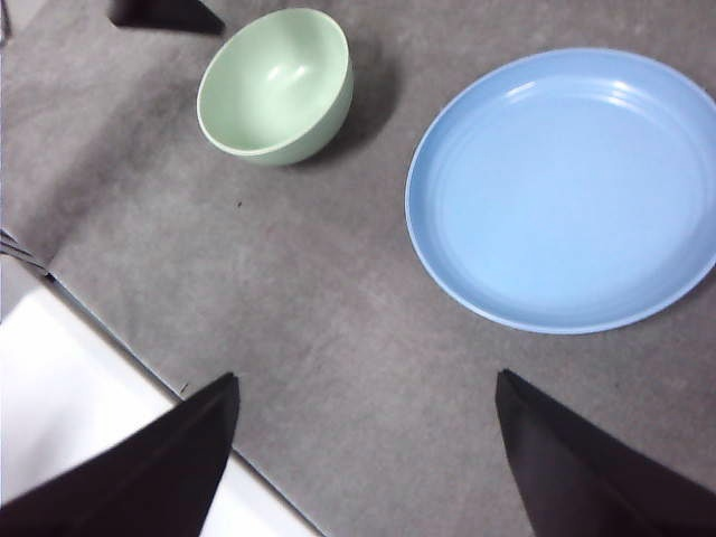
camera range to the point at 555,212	34.3 cm
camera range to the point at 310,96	44.9 cm
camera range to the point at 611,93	35.8 cm
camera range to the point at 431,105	40.9 cm
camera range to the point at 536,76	37.6 cm
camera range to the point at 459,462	31.1 cm
